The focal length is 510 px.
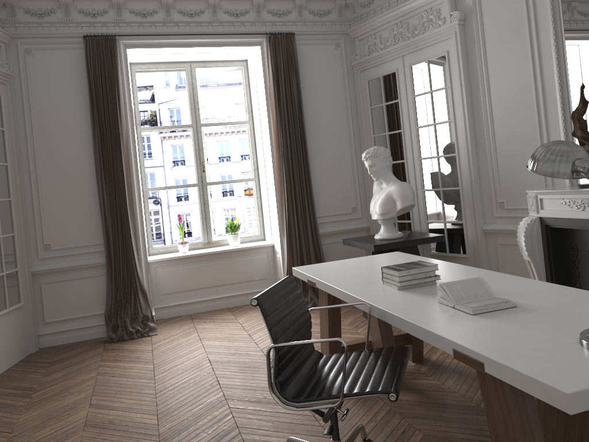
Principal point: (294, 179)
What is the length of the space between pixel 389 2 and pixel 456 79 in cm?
134

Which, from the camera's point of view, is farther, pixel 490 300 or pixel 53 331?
pixel 53 331

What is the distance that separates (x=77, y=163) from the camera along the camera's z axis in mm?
5278

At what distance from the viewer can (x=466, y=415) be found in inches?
112

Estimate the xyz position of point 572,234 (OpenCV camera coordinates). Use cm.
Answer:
(205, 40, 376)

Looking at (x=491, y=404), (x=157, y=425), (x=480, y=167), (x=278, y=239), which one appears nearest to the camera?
(x=491, y=404)

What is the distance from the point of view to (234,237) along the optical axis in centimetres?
613

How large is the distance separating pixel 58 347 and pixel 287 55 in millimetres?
3936

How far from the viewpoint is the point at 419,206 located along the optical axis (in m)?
5.45

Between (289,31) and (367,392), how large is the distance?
476 centimetres

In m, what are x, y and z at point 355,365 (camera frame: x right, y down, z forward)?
(0.28, 0.85, 2.31)

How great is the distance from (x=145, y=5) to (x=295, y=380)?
15.1 ft

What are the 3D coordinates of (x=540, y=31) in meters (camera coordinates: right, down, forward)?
(2.04, -1.23, 4.23)

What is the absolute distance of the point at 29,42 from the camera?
17.0 ft

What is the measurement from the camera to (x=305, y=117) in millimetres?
6023

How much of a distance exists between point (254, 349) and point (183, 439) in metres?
1.50

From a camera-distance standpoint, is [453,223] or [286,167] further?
[286,167]

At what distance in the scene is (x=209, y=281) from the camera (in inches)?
235

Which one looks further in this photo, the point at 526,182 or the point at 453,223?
the point at 453,223

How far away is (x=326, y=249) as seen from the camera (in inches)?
238

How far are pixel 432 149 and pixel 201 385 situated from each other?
3.17m

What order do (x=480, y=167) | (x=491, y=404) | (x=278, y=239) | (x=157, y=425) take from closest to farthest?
(x=491, y=404), (x=157, y=425), (x=480, y=167), (x=278, y=239)

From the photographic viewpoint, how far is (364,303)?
2.51m
